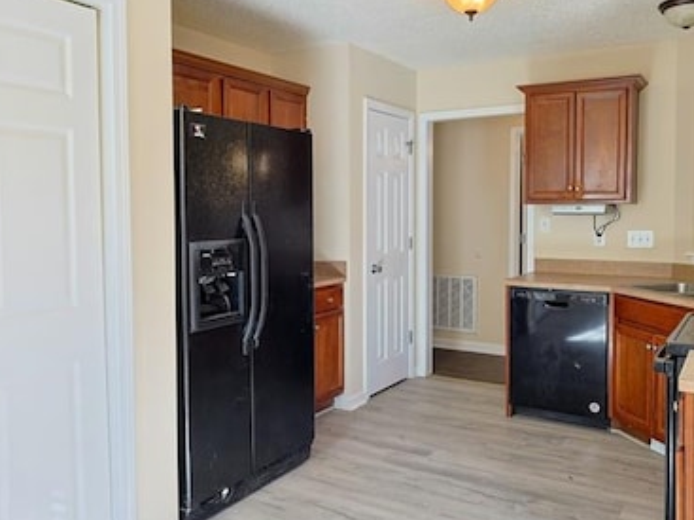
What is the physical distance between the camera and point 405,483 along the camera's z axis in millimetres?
3111

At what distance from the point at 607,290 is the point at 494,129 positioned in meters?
2.43

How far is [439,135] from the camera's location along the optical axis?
19.3 ft

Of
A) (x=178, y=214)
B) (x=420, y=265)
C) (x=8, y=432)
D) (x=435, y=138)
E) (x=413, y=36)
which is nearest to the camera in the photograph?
(x=8, y=432)

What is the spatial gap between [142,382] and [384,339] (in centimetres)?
247

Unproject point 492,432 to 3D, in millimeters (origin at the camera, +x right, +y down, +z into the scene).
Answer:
(887, 1038, 3782)

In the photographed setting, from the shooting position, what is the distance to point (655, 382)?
11.0 ft

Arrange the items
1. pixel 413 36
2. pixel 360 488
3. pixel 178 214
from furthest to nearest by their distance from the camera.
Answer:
pixel 413 36
pixel 360 488
pixel 178 214

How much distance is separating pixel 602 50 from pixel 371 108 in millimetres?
1618

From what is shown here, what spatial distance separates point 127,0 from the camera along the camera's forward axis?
7.34ft

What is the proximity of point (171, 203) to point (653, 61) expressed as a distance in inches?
129

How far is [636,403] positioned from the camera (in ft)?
11.5

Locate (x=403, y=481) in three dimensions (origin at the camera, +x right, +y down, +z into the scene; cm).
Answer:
(29, 110, 313)

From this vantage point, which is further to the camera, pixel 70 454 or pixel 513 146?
pixel 513 146

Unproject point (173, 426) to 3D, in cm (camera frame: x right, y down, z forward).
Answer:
(-68, 65, 253)

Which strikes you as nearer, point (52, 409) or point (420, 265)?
point (52, 409)

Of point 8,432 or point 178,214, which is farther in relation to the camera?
point 178,214

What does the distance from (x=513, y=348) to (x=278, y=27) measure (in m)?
2.49

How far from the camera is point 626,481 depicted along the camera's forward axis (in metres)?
3.07

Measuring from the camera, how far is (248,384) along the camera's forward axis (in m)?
2.94

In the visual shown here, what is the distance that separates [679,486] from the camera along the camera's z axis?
1737mm

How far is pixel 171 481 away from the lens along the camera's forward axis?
252 centimetres

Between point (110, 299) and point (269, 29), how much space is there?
2.22m
